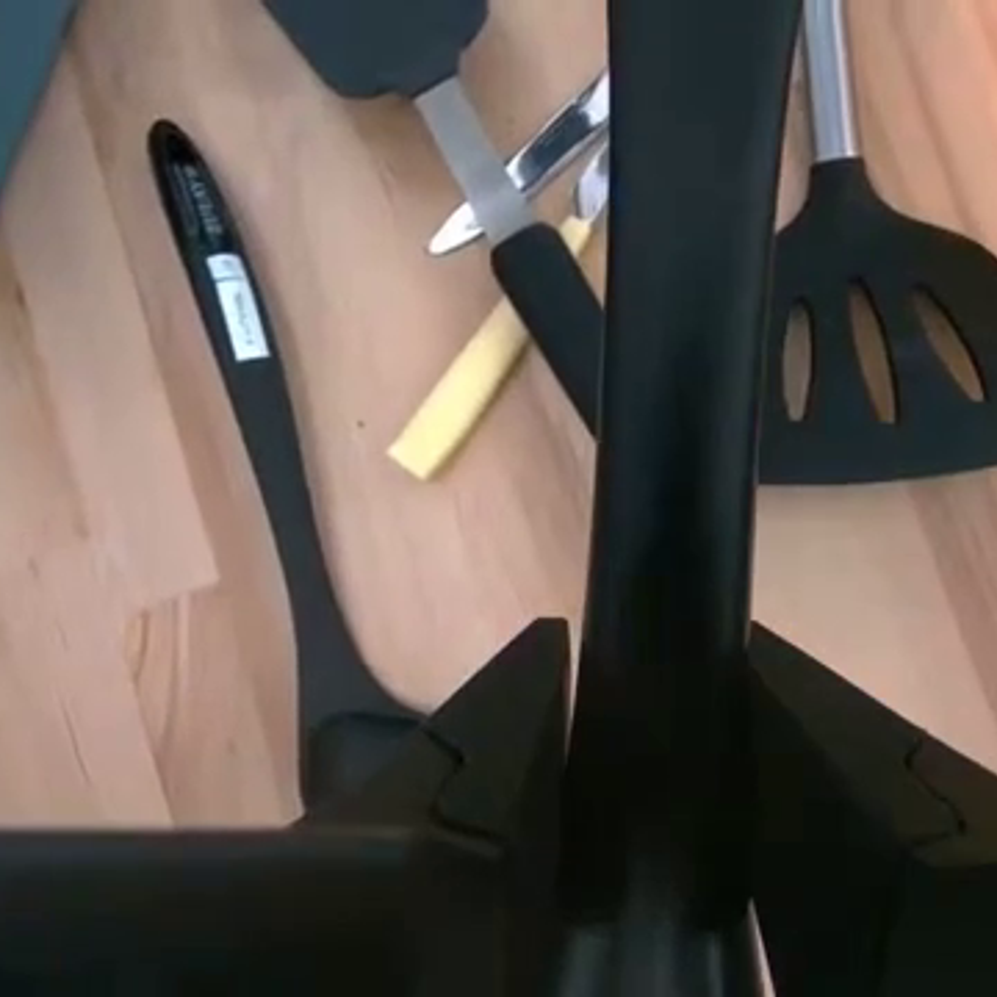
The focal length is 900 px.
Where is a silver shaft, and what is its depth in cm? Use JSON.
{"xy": [474, 162], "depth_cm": 31.3}
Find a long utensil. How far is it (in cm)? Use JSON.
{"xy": [978, 389], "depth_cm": 29.5}
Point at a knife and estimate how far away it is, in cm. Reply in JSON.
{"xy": [571, 128], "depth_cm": 33.3}
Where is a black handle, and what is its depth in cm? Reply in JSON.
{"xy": [541, 278], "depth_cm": 30.8}
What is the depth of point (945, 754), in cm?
7.2
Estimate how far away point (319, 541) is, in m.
0.33
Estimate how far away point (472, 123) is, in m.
0.31
